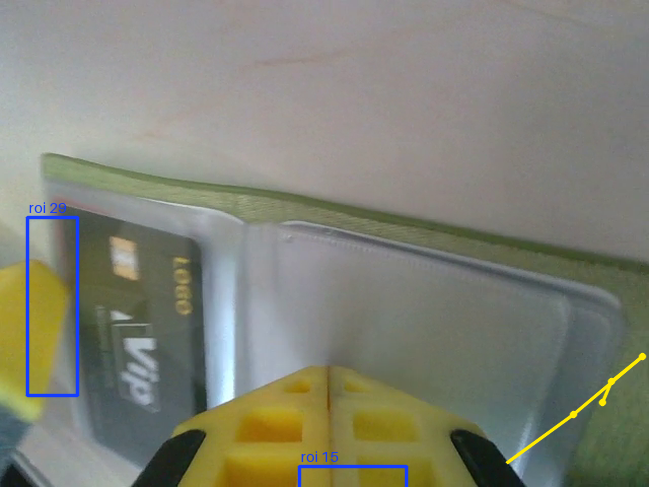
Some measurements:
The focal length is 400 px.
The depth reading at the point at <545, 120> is 65 millimetres.
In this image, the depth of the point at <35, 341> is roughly 106 millimetres.
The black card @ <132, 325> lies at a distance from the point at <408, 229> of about 86 millimetres.
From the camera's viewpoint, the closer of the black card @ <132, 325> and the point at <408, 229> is the point at <408, 229>.
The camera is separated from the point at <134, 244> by 108 millimetres.
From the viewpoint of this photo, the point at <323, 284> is 91 millimetres away.
